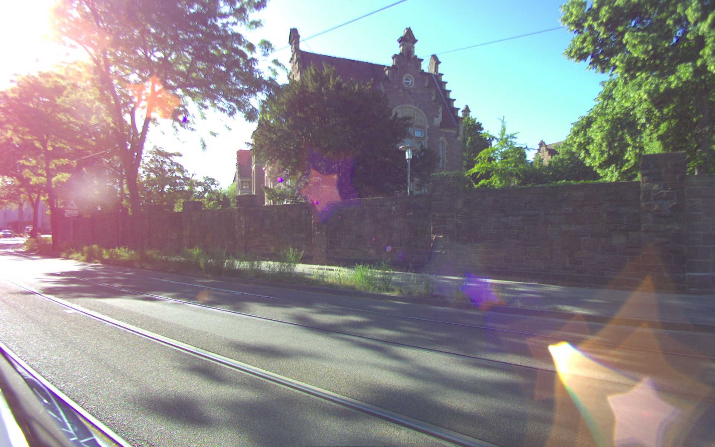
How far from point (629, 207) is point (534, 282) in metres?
2.51

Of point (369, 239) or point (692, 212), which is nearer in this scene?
point (692, 212)

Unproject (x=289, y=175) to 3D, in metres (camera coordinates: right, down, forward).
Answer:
(-4.00, -2.92, 23.99)

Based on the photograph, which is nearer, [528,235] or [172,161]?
[528,235]

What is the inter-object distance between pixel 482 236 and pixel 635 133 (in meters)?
8.87

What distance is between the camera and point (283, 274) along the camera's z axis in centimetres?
977

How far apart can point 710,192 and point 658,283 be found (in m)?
1.93

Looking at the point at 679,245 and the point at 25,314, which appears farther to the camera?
the point at 679,245

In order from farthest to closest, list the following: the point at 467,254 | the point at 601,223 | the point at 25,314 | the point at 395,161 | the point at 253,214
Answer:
the point at 395,161
the point at 253,214
the point at 467,254
the point at 601,223
the point at 25,314

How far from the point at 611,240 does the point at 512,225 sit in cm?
207

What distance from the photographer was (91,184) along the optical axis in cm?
3815

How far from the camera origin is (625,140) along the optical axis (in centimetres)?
1409

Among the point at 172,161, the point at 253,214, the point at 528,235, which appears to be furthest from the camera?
the point at 172,161

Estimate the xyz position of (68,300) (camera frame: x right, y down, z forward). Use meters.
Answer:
(-6.24, 1.66, 8.17)

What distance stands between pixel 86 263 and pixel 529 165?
4217 cm

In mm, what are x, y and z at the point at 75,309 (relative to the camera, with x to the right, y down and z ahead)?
(-5312, 1624, 7141)

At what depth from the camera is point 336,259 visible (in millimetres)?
13028

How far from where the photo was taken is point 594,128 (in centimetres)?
1473

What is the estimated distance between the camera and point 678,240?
7.35m

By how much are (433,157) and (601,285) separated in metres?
12.7

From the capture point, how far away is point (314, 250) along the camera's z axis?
13.5 metres

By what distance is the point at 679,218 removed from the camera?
7.32 meters

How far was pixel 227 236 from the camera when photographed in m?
17.1
